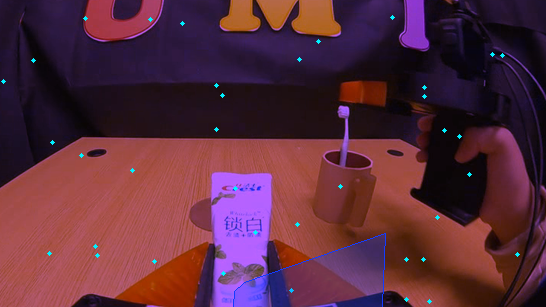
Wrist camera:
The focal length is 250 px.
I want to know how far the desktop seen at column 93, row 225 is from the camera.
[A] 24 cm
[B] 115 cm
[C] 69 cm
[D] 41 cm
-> [A] 24 cm
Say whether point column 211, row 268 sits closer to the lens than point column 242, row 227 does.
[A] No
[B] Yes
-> [B] Yes
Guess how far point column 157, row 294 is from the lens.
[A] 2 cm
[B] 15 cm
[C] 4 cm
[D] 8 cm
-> [D] 8 cm
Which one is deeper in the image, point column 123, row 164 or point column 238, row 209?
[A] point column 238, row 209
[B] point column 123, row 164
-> [B] point column 123, row 164
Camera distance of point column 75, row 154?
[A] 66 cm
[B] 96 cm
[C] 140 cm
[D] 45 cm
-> [D] 45 cm
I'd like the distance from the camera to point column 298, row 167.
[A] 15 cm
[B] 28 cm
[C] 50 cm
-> [C] 50 cm
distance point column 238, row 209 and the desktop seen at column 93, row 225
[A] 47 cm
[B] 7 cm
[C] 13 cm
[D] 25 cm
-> [D] 25 cm
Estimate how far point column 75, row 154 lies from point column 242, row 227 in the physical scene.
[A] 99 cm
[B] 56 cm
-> [B] 56 cm
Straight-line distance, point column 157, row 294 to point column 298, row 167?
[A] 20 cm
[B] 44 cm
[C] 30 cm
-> [B] 44 cm
